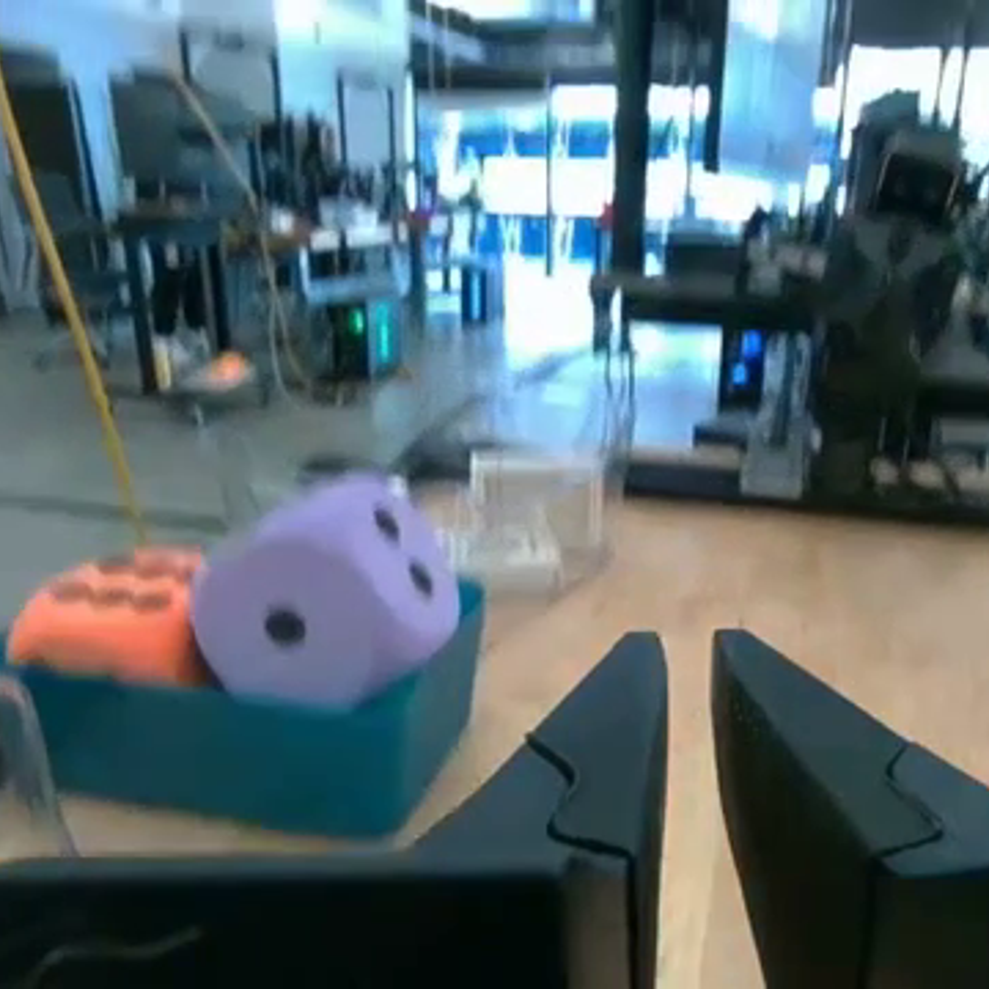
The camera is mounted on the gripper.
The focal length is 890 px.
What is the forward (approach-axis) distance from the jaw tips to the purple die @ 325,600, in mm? Roughly 209 mm
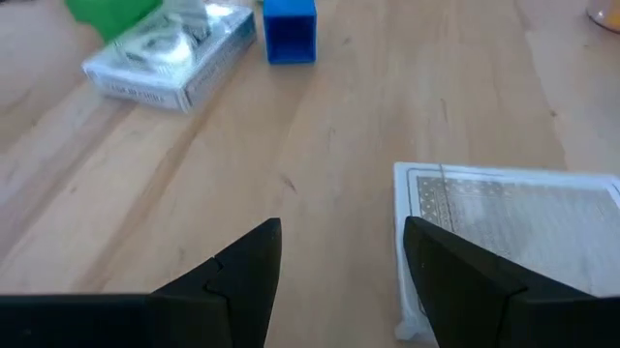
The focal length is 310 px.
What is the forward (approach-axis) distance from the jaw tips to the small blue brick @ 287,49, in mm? Roughly 123 mm
